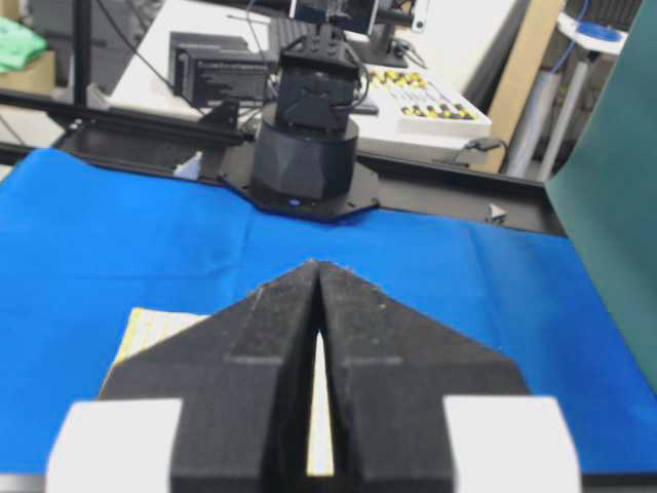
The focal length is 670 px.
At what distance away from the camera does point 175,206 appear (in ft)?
2.415

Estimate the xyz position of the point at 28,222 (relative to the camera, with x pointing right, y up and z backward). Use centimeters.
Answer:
(-29.7, 3.4, -66.9)

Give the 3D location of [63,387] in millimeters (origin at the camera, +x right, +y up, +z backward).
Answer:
(-189, -95, -482)

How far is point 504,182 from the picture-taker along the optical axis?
922mm

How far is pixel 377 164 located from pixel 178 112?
0.313 meters

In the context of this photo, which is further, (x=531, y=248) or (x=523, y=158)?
(x=523, y=158)

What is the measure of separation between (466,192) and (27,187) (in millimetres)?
553

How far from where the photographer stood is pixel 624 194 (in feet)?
2.027

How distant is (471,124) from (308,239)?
521 millimetres

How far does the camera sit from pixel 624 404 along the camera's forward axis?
0.559 m

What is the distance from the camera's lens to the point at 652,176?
0.574 meters

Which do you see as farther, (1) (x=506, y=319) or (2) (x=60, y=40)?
(2) (x=60, y=40)

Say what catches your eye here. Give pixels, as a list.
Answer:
- towel (155, 325)

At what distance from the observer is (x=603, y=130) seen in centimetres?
66.2

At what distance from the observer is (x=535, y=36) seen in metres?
2.606

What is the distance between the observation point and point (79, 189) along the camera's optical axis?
0.742 m

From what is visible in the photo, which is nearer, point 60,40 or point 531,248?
point 531,248

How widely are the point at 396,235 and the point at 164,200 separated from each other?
263 millimetres
